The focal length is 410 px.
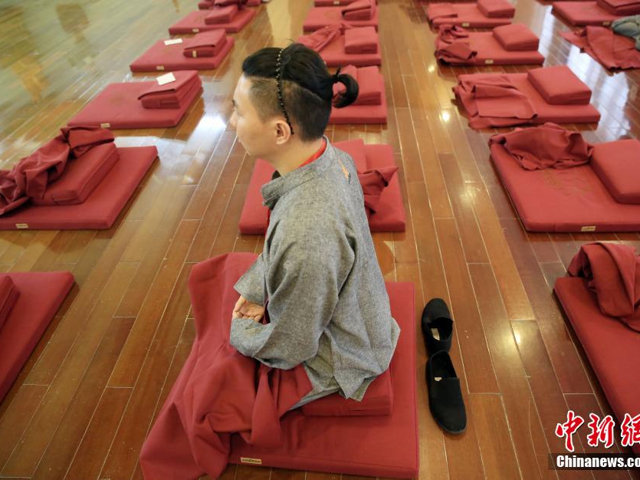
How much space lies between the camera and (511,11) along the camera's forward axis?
220 inches

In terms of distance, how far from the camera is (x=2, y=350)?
6.97 feet

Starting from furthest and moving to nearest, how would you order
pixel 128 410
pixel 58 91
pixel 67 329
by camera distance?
pixel 58 91, pixel 67 329, pixel 128 410

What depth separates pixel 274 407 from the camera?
1.53m

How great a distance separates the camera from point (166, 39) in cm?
592

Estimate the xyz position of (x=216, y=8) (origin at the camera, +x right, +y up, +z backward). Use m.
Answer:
(-1.60, 3.58, -6.41)

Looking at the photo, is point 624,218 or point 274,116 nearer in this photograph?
point 274,116

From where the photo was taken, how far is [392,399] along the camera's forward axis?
1721mm

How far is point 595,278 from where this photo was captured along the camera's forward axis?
204 cm

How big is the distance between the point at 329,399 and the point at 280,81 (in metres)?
1.20

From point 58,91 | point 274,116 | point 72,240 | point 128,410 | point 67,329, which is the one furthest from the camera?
point 58,91

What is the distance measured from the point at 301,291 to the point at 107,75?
5121 mm

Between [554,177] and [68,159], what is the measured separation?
3.64 meters

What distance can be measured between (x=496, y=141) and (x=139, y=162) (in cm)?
290

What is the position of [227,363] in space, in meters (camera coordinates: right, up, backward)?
(-0.36, -0.49, -1.62)

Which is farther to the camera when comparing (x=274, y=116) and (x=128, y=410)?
(x=128, y=410)

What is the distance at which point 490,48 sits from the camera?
4.89 meters

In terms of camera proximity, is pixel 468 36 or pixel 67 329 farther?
pixel 468 36

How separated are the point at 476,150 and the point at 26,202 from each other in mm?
3496

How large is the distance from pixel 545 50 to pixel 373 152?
10.8 ft

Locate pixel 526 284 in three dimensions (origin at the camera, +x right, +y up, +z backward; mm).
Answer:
(1185, -258, -2340)

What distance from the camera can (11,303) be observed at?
90.3 inches

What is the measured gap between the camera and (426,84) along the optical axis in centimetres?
443
